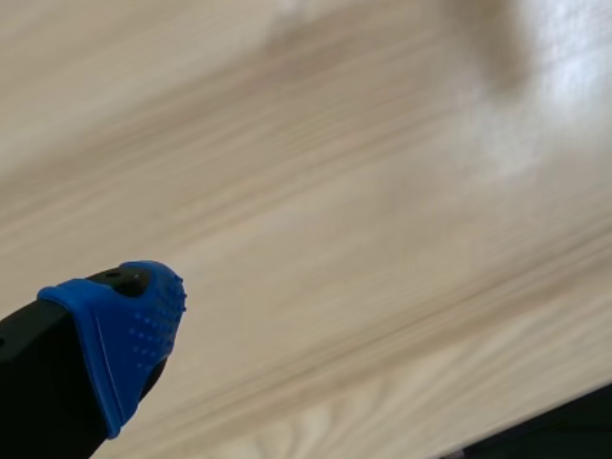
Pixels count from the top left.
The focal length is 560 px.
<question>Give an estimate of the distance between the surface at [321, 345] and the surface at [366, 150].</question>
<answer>86 millimetres</answer>
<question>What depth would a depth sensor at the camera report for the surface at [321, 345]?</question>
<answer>228 millimetres</answer>
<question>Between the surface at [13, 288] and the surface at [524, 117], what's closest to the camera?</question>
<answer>the surface at [524, 117]</answer>
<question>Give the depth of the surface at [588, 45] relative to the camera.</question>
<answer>231 millimetres</answer>
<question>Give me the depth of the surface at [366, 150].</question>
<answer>246 millimetres</answer>
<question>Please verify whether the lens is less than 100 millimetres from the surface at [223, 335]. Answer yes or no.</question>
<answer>no</answer>
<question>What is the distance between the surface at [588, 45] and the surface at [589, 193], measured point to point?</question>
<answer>67 millimetres</answer>
